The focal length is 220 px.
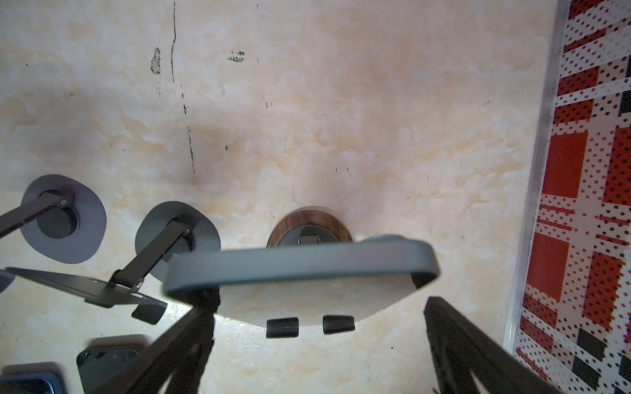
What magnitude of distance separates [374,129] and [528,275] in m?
0.286

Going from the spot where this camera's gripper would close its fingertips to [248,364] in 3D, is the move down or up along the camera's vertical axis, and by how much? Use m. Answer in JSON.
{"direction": "down", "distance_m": 0.132}

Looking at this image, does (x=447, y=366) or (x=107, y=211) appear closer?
(x=447, y=366)

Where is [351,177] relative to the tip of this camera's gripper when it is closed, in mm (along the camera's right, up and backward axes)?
(33, 64, -130)

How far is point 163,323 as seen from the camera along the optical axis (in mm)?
240

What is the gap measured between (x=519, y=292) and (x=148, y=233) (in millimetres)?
456

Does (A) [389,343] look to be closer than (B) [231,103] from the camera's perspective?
No

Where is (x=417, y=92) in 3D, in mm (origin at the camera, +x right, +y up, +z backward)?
(95, 91, -215)

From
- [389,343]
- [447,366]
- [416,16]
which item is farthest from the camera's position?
[389,343]

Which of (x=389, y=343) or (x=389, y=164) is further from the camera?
(x=389, y=343)

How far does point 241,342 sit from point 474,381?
0.238 meters

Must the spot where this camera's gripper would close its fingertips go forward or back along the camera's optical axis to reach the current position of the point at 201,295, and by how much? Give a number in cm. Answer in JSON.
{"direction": "back", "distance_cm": 3.7}

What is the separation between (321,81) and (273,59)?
4.9 cm

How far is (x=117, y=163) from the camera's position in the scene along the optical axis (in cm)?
21.8

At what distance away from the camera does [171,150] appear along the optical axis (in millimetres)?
217

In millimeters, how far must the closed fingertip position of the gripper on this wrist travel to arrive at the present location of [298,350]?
193

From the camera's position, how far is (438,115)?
0.218 meters

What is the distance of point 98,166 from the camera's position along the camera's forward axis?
218 millimetres

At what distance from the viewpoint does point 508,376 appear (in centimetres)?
5.7

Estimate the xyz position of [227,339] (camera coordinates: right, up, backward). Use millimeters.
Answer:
(-102, -152, -244)

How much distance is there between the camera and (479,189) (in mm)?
228

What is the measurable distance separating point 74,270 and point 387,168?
0.339 m

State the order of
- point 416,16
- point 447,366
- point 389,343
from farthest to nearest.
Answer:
point 389,343 > point 416,16 > point 447,366

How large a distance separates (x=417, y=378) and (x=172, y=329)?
0.947ft

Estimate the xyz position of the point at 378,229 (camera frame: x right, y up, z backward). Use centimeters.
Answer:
(6.1, -3.6, -23.1)

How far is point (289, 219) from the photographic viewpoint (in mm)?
223

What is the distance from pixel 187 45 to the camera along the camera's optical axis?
8.10 inches
